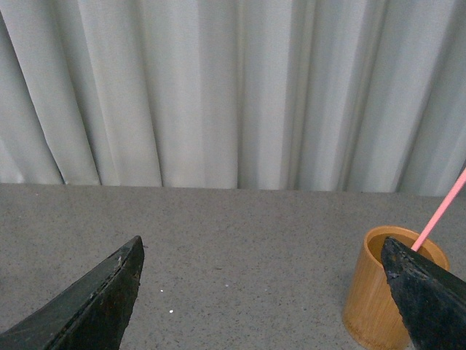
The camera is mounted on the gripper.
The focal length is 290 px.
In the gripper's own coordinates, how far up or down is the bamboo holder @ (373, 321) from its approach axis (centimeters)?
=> down by 22.9
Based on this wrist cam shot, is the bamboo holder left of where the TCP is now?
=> No
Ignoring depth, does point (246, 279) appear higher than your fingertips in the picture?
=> No
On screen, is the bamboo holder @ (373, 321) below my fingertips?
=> Yes
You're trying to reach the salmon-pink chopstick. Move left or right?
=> right
